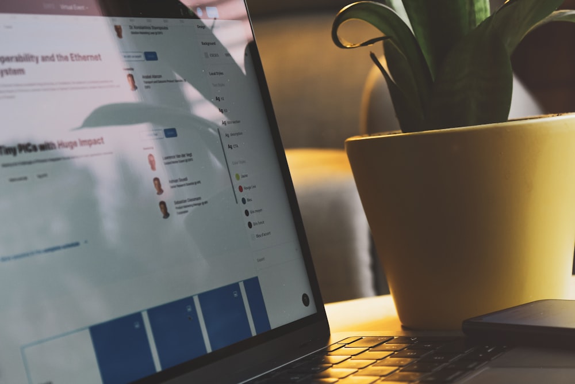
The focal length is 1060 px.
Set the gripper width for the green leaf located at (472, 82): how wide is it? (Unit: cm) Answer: Something like 4.7 centimeters.
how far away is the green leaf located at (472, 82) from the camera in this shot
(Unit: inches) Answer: 25.4 inches, roughly.
